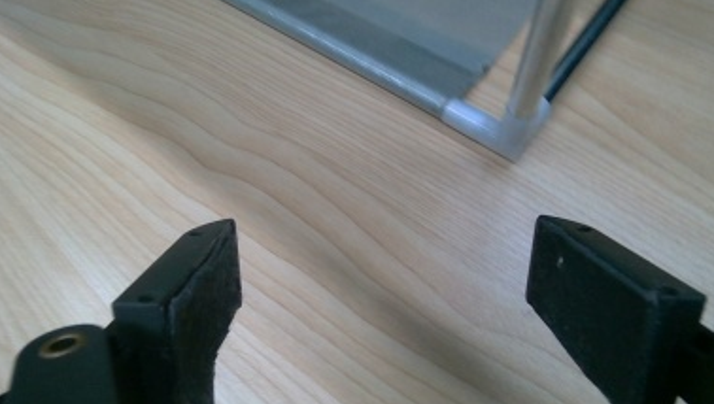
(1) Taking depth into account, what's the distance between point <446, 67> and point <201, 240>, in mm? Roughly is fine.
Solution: About 148 mm, straight-line.
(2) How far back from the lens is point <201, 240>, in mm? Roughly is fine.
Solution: Roughly 84 mm from the viewpoint.
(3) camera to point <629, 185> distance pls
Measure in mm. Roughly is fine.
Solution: It's roughly 161 mm from the lens.
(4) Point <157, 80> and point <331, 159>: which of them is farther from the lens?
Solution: I think point <157, 80>.
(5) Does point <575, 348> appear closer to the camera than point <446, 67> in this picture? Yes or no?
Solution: Yes
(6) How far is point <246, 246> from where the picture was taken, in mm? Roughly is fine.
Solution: Close to 169 mm.
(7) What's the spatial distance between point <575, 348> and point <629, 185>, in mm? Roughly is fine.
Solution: Approximately 106 mm.
